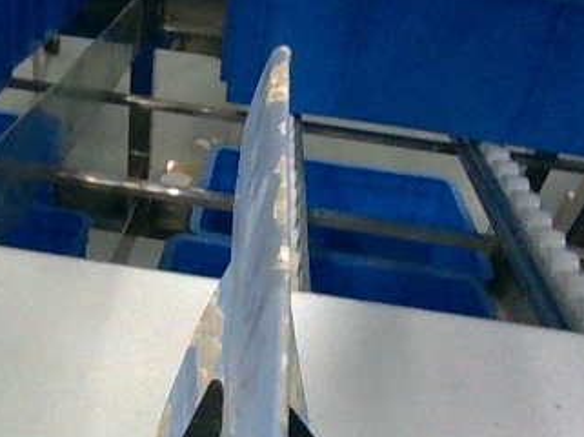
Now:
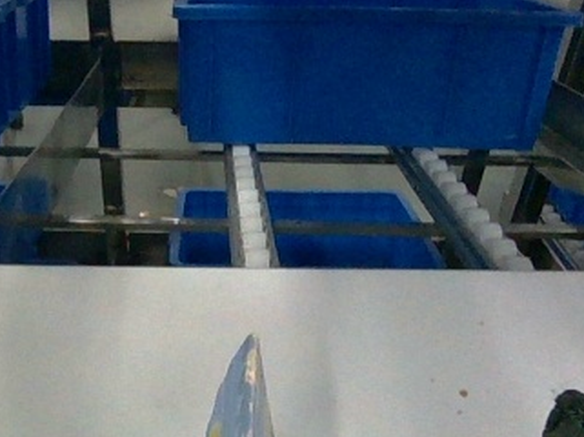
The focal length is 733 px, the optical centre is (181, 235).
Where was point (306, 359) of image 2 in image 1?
[327, 425]
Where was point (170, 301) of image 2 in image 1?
[167, 318]
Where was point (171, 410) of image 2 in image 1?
out of view
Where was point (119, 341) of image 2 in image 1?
[96, 365]
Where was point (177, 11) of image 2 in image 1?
out of view
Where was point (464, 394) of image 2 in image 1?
out of view
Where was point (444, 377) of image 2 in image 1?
out of view
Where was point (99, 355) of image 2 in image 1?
[67, 382]
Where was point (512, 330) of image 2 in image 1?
out of view
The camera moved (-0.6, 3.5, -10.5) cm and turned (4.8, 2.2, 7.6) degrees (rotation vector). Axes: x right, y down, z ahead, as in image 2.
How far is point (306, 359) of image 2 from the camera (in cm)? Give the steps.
Match in image 1: (327, 425)
Lens distortion: small
With the camera's turn undone = (327, 425) rotated by (-4.8, -2.2, -7.6) degrees = (329, 471)
Shift in y = 471 - 359 = 112 px
Pixels from centre = 471 - 235 = 236 px
Depth = (focal length * move down - pixels from centre * move ahead) / shift = (733 * 3.5 - 236 * (-10.5)) / 112 = (2565.5 - (-2478)) / 112 = 5043.5 / 112 = 45.0 cm
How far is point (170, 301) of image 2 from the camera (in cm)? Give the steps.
Match in image 1: (167, 318)
Lens distortion: small
With the camera's turn undone = (167, 318) rotated by (-4.8, -2.2, -7.6) degrees = (154, 384)
Shift in y = 384 - 301 = 83 px
Pixels from centre = 384 - 235 = 149 px
Depth = (focal length * move down - pixels from centre * move ahead) / shift = (733 * 3.5 - 149 * (-10.5)) / 83 = (2565.5 - (-1564.5)) / 83 = 4130 / 83 = 49.8 cm
